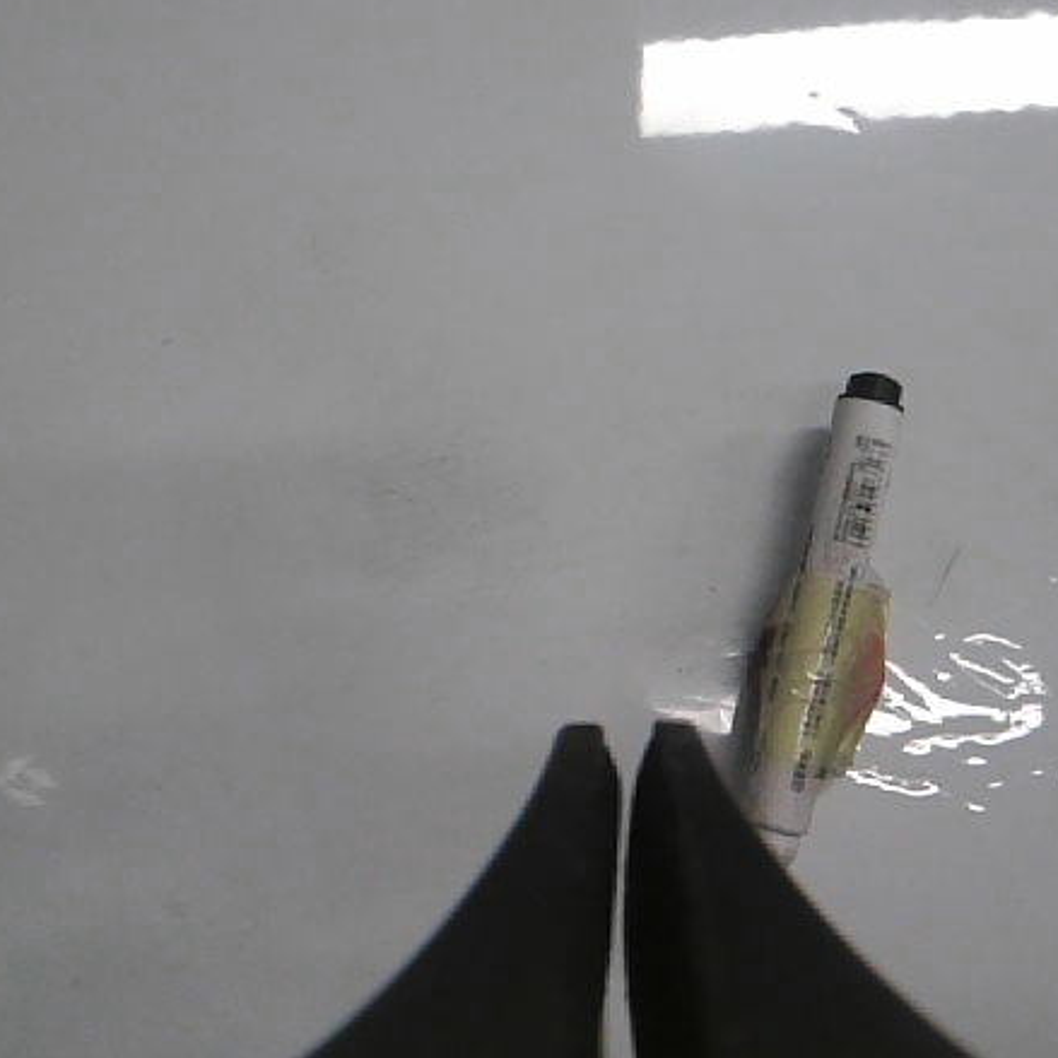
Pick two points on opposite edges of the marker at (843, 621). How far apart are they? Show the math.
Actual size ≈ 2.6 cm
Endpoints: (778, 607), (886, 631)
Apparent size = √((886 − 778)² + (631 − 607)²) = 111 px
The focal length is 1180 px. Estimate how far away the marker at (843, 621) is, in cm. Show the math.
Distance = focal length × actual size / apparent size = 1180 × 2.6 / 111 = 27.6 cm
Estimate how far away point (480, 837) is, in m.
0.28
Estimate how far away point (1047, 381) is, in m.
0.30
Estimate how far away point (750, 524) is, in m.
0.29
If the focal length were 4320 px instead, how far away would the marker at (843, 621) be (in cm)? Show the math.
Distance = focal length × actual size / apparent size = 4320 × 2.6 / 111 = 101.2 cm
